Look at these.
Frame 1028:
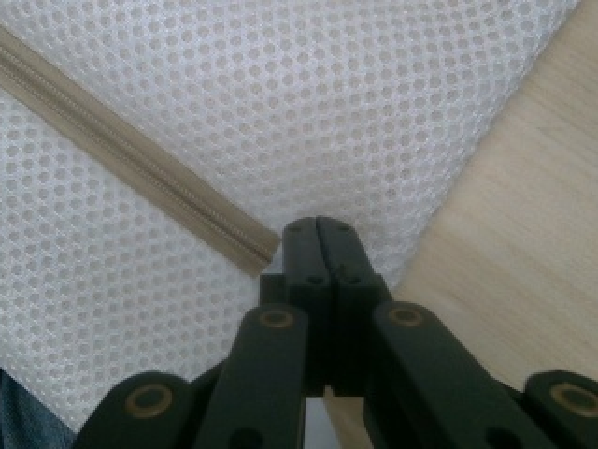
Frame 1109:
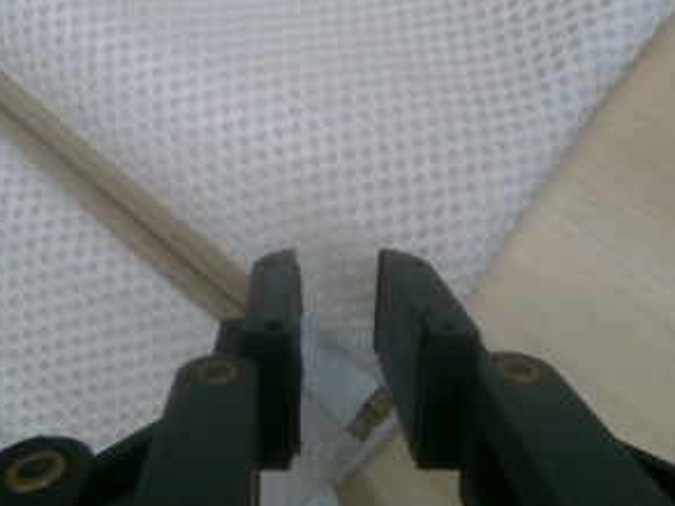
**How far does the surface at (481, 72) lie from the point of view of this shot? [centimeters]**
Around 12.4 cm

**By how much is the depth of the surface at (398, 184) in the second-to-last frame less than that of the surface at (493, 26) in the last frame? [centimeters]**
2.4 cm

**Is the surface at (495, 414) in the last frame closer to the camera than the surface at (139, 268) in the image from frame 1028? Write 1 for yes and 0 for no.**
1

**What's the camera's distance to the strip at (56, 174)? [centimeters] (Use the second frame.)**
Around 11.0 cm

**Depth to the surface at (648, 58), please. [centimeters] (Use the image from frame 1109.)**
Around 12.5 cm

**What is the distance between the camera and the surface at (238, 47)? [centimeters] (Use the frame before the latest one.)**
Around 11.1 cm

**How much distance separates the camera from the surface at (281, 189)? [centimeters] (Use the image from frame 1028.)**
Around 9.9 cm

